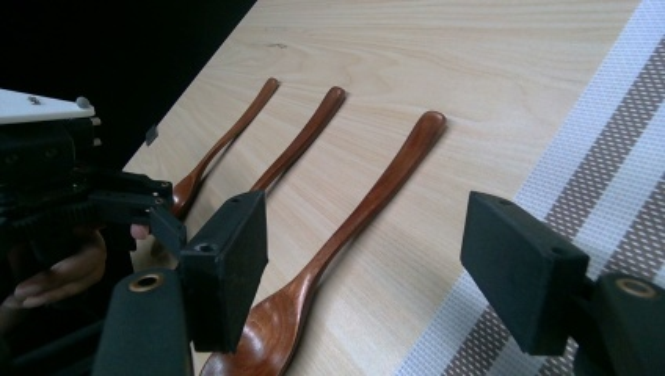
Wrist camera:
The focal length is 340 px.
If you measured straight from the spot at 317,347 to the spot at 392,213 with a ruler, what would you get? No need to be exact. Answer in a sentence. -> The Euclidean distance from the spot at 317,347 to the spot at 392,213 measures 0.07 m.
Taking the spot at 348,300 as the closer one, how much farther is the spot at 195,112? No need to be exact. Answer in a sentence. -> With the spot at 348,300 set to zero depth, the spot at 195,112 sits at 0.27 m.
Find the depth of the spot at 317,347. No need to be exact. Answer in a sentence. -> From the viewpoint of this photo, the spot at 317,347 is 0.16 m away.
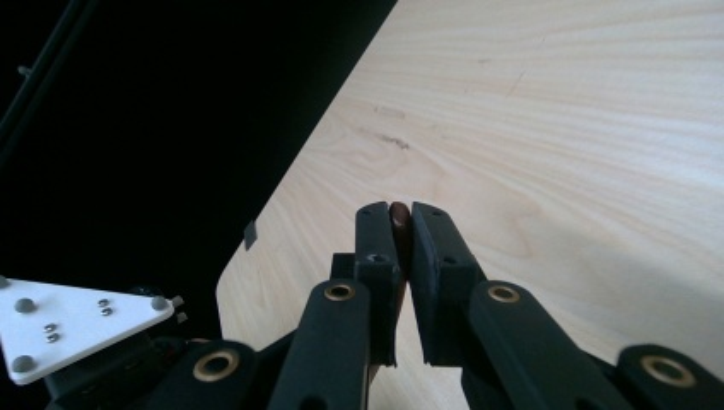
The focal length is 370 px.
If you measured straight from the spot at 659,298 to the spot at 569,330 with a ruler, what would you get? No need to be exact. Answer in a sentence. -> The Euclidean distance from the spot at 659,298 to the spot at 569,330 measures 0.03 m.
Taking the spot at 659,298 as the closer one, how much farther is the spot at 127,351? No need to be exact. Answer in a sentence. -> With the spot at 659,298 set to zero depth, the spot at 127,351 sits at 0.05 m.
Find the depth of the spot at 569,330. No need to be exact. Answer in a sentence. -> From the viewpoint of this photo, the spot at 569,330 is 0.15 m away.
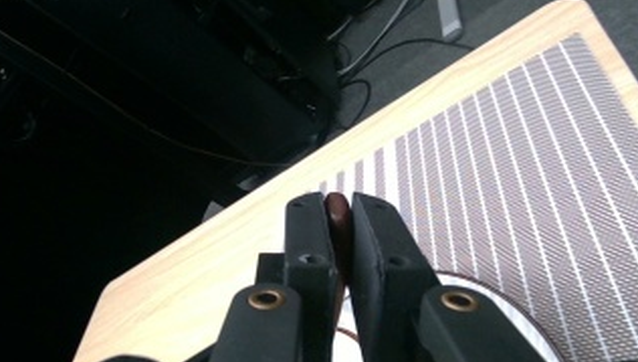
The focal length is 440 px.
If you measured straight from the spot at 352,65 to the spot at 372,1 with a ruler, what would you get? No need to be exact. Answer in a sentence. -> The Euclidean distance from the spot at 352,65 to the spot at 372,1 measures 0.40 m.
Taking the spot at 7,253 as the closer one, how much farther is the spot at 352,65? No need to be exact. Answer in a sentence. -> With the spot at 7,253 set to zero depth, the spot at 352,65 sits at 0.79 m.
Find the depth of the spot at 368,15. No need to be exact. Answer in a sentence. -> From the viewpoint of this photo, the spot at 368,15 is 2.10 m away.
